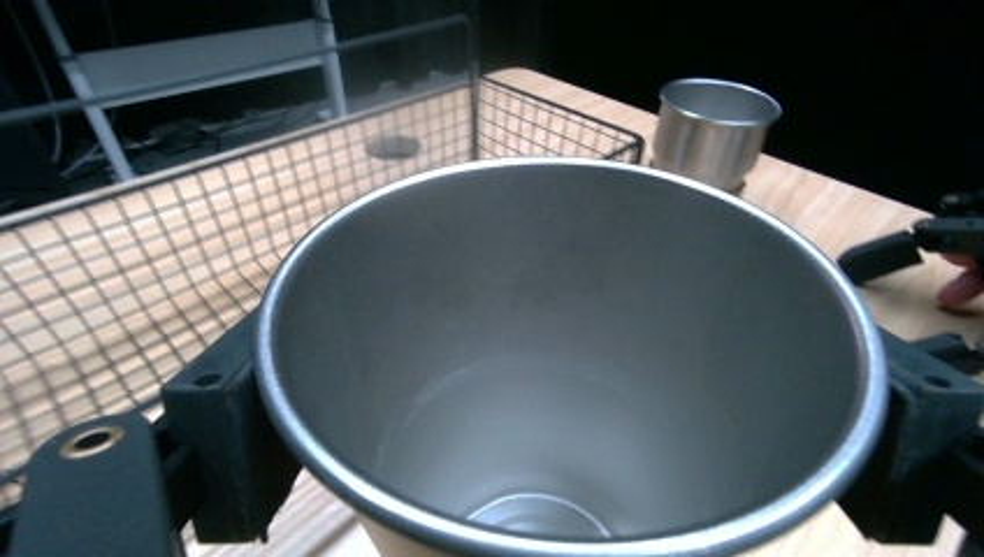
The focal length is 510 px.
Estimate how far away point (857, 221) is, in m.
0.385
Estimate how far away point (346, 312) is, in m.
0.084
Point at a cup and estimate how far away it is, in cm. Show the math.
Location: (722, 142)
Opposite edges: (660, 113), (759, 146)
Apparent span = sqrt((759 - 660)^2 + (146 - 113)^2) = 104 px
Actual span: about 6.7 cm
Depth = focal length * actual span / apparent span = 510 * 6.7 / 104 = 32.9 cm
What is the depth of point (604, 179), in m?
0.095
